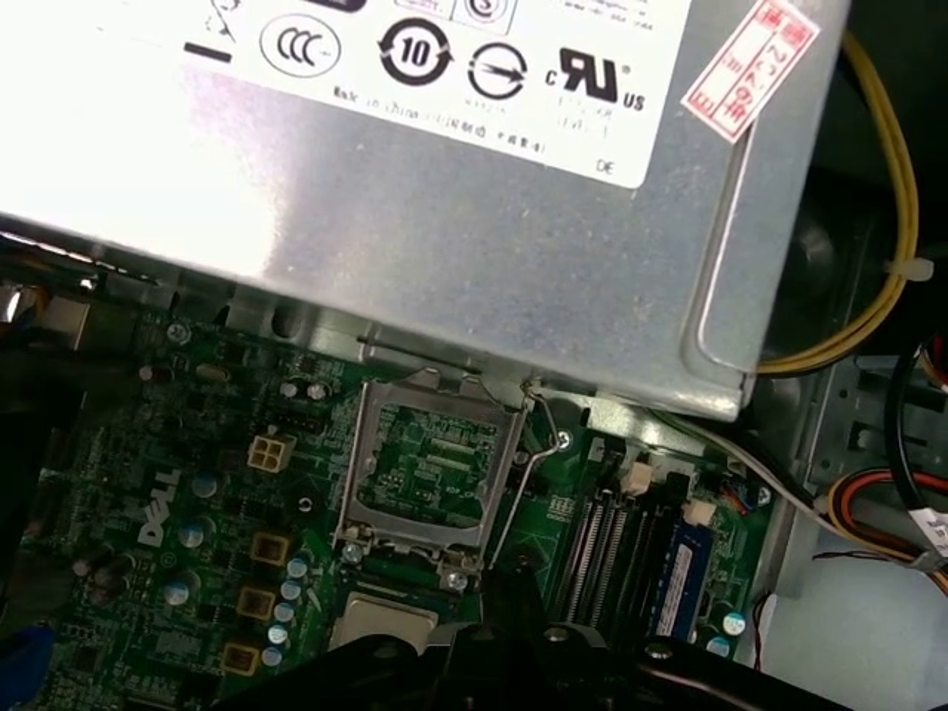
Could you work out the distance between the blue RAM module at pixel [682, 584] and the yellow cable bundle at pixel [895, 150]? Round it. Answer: 13cm
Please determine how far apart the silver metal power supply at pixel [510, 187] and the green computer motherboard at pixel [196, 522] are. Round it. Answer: 18cm
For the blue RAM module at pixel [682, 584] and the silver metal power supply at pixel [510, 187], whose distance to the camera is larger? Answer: The blue RAM module
